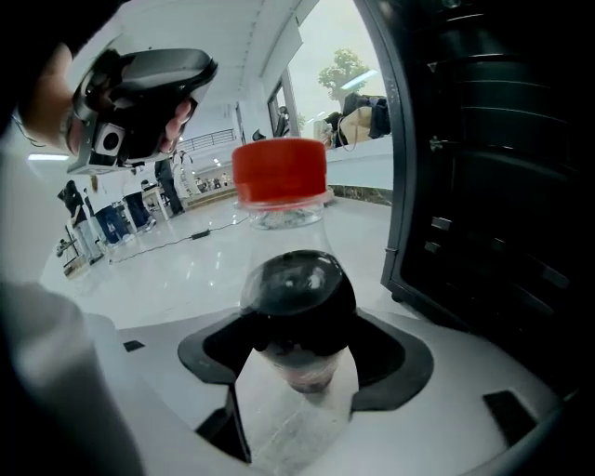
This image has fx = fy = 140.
<question>In this picture, how far from the camera is point [214, 254] (cm)?</question>
<answer>about 54.2 centimeters</answer>
<question>Estimate depth: point [370, 250]. (Unit: cm)</question>
<answer>about 40.5 centimeters</answer>
<question>Please report the distance between the lens and point [242, 259]. (Unit: cm)</question>
<answer>about 47.0 centimeters</answer>
